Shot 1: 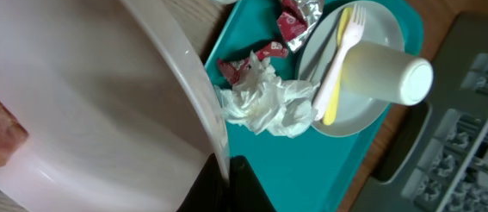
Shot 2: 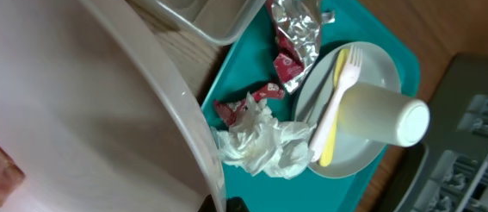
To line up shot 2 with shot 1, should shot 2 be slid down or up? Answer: up
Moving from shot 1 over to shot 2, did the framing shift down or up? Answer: up
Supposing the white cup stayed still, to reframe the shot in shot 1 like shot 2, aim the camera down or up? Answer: up
